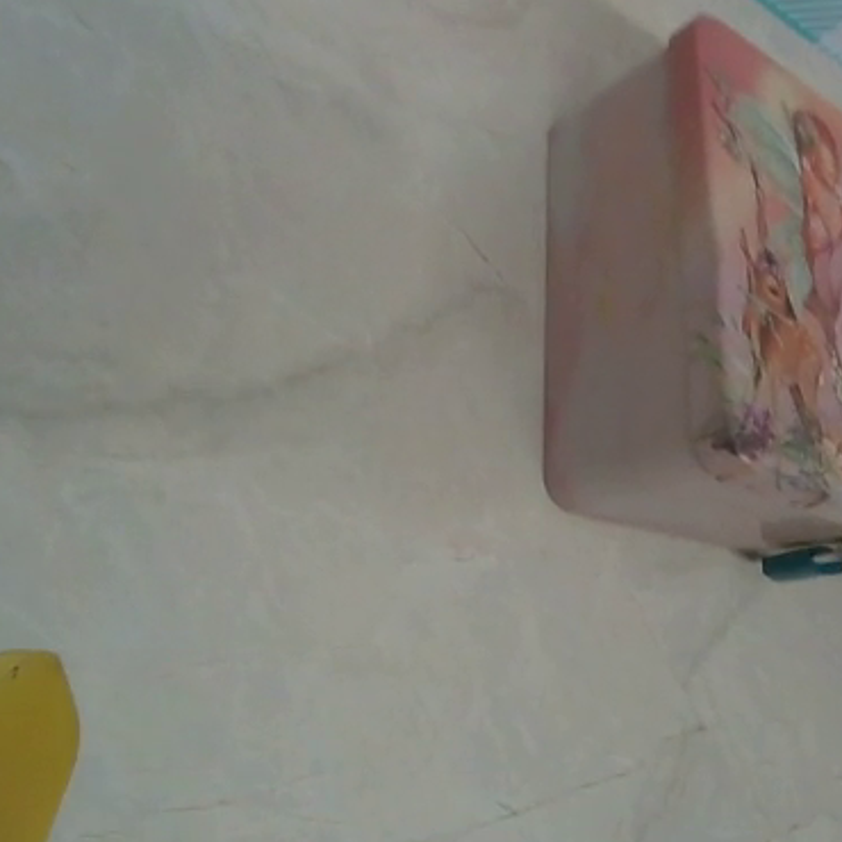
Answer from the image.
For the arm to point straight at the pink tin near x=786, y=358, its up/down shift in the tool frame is 5.7 cm down.
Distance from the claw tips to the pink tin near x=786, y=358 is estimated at 22.6 cm.
